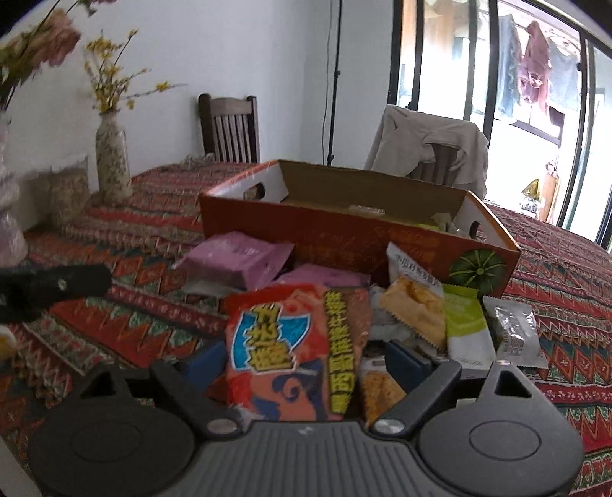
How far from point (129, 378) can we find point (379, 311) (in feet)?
0.521

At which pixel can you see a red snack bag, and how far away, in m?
[291,344], 0.142 m

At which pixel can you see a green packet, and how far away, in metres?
(465, 325), 0.199 metres

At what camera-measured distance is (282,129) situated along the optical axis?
1.538 m

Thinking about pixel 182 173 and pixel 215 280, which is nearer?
pixel 215 280

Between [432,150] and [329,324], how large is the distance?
117.9 cm

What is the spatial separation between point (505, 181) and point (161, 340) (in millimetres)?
3913

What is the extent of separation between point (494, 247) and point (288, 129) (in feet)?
5.587

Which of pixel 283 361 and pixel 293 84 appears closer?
pixel 283 361

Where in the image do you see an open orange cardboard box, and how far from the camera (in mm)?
(344, 233), 252 mm

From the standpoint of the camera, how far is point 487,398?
60 millimetres

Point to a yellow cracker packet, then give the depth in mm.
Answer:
(417, 306), 188 mm

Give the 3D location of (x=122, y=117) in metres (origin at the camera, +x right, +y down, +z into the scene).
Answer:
(-0.472, -0.407, 0.532)

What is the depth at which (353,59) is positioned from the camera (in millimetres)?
1475

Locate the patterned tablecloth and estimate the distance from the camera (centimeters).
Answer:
[126,317], 21.3 centimeters

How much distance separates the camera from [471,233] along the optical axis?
343mm

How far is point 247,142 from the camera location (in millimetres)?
1105

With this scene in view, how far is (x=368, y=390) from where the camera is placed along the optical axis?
15.2cm

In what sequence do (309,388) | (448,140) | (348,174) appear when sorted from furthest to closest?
(448,140)
(348,174)
(309,388)

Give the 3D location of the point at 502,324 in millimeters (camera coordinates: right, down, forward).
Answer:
(172, 42, 206)

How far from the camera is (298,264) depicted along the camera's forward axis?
0.284 metres

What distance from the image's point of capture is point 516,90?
5.150 feet
